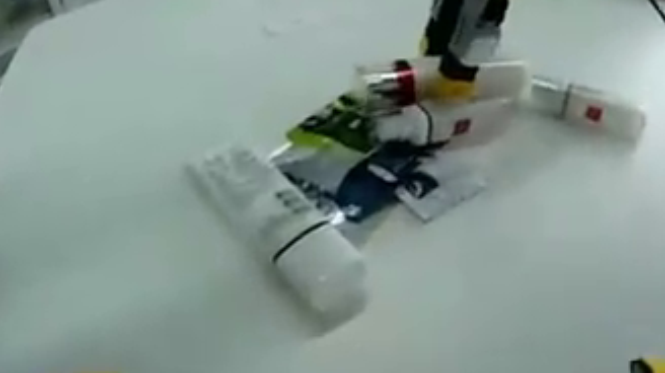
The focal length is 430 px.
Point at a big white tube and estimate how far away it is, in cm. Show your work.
Position in the image: (290, 226)
Edges: (256, 256), (313, 202)
Span in pixels = √((313 - 256)² + (256 - 202)²) = 79 px
True span ≈ 4.8 cm
Distance = focal length × true span / span in pixels = 430 × 4.8 / 79 = 26.1 cm
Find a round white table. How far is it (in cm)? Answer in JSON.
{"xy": [534, 353], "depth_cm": 21.0}
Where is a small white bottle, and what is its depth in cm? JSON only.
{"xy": [593, 110], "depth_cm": 36.6}
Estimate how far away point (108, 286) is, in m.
0.239
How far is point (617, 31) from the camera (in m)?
0.599
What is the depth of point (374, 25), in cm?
56.5
